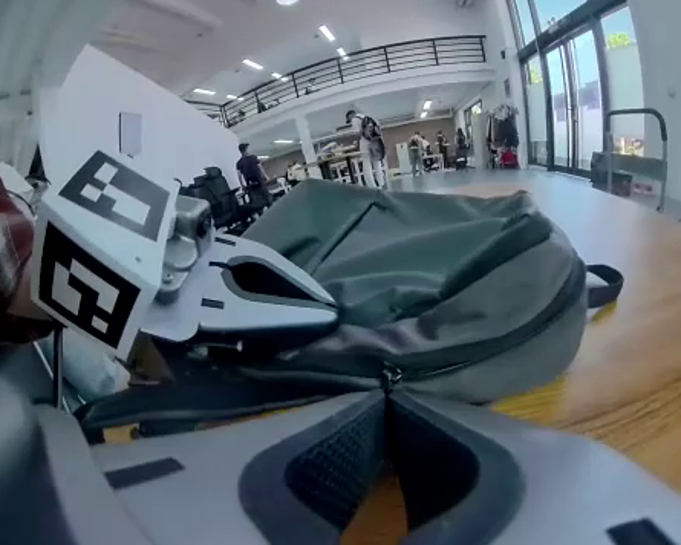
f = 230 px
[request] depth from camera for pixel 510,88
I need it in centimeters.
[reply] Roughly 339.8 cm.
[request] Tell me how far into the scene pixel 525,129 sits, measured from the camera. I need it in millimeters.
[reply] Estimated at 3638 mm.
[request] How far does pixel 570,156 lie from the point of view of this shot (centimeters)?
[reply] That's 251.5 cm.
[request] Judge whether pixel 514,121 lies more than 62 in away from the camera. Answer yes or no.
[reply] Yes.
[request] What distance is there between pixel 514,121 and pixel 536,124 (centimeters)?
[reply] Somewhere around 49.3 cm.
